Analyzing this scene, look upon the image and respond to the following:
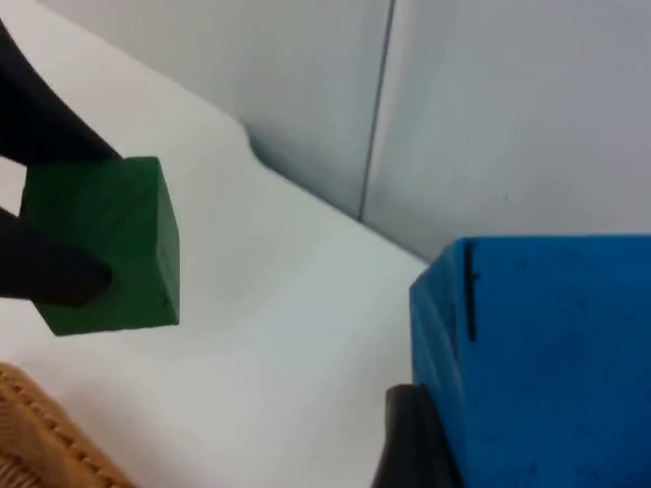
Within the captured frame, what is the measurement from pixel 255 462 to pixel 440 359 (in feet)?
1.078

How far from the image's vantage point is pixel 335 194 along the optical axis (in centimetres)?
55.1

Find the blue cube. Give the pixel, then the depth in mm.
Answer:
(539, 356), 86 mm

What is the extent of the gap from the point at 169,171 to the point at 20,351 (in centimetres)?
18.7

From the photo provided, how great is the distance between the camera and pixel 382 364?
0.443 m

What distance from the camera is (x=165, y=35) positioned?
546mm

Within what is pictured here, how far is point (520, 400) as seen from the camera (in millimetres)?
84

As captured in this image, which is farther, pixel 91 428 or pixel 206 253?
pixel 206 253

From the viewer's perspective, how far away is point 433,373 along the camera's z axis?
108 mm

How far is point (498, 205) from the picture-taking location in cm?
43.6

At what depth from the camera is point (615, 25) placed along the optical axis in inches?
11.89

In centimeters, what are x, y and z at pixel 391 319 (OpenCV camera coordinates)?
(5.0, 4.4, 46.3)

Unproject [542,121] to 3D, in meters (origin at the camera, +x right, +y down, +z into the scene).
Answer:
(0.127, -0.082, 0.365)

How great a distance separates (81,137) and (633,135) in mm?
276

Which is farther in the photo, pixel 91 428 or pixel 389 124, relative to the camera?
pixel 389 124

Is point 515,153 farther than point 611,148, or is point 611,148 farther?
point 515,153

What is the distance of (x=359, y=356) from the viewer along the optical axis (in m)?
0.446

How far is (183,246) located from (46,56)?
266 millimetres
